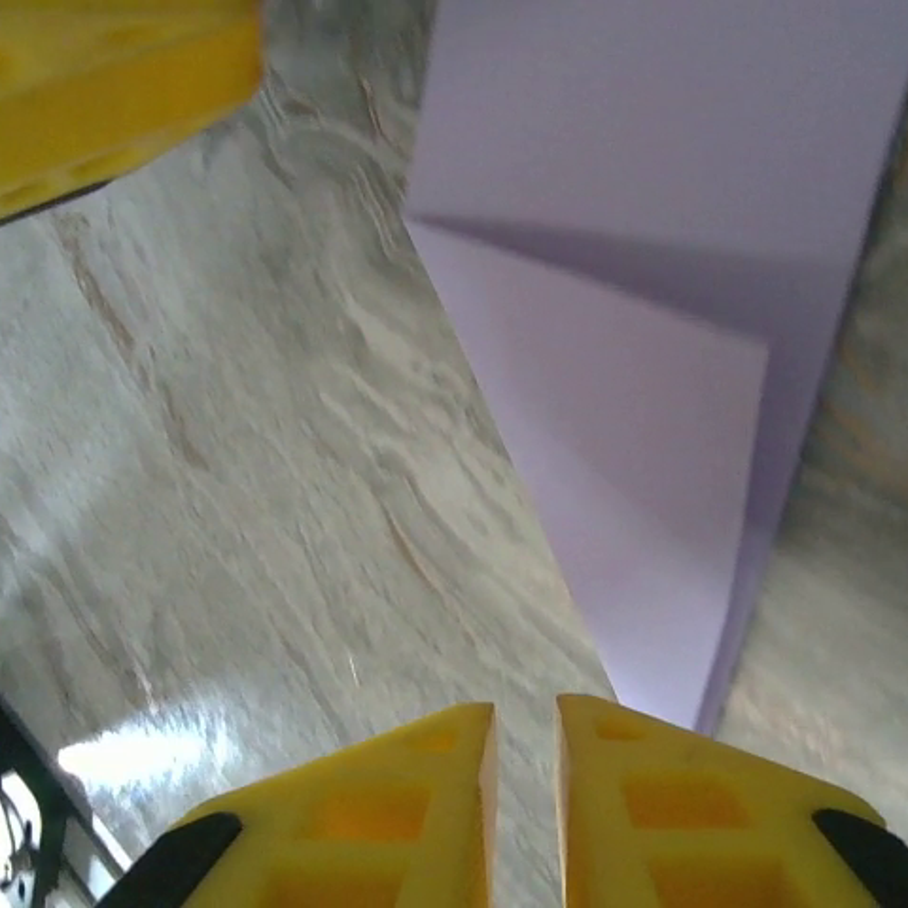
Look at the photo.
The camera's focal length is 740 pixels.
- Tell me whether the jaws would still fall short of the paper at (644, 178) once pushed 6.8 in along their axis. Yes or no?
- No
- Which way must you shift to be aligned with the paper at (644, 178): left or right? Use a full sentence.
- From the hand's current position, the paper at (644, 178) is to the right.
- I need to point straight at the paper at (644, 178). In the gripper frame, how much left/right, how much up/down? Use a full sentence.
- Aligning the claw with the paper at (644, 178) in the tool frame takes 0.9 in to the right and 2.4 in up.
